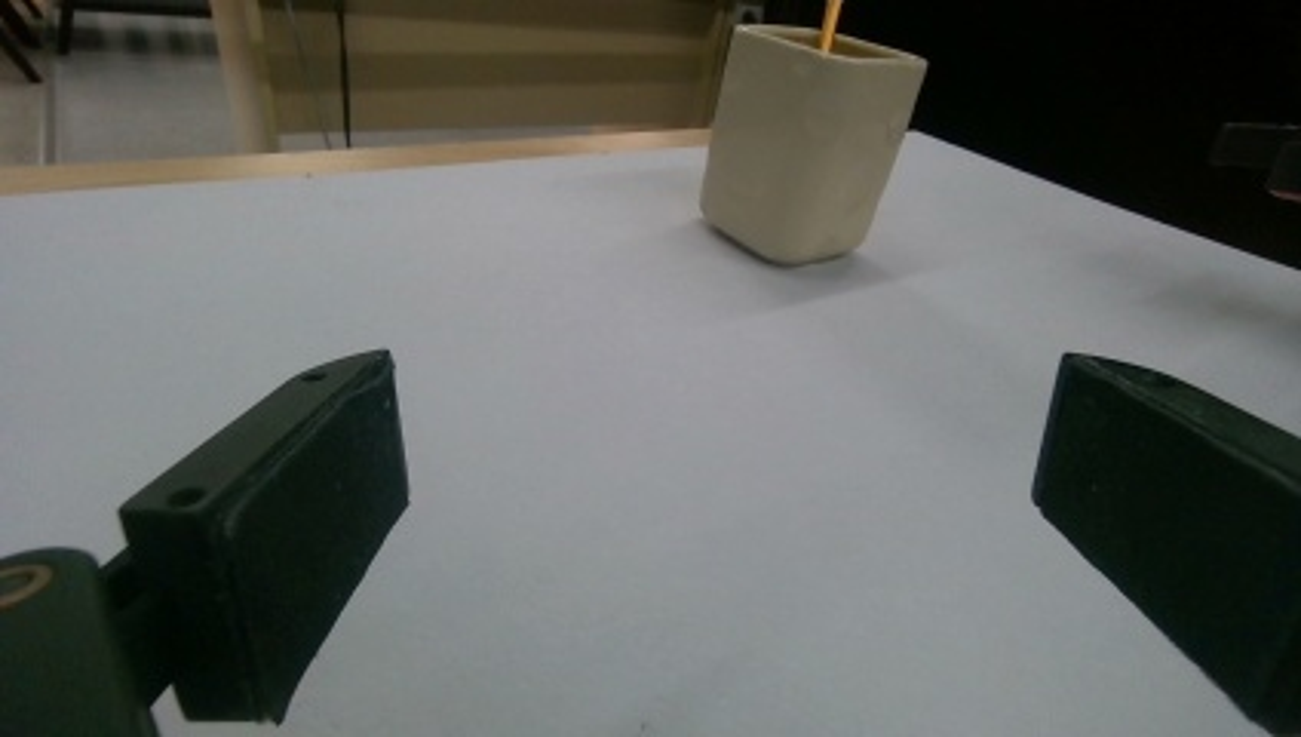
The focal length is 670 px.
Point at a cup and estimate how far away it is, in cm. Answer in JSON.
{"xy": [811, 142], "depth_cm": 32.1}
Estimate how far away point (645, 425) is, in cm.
23.8
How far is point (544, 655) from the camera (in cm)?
16.1
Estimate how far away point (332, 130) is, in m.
1.453
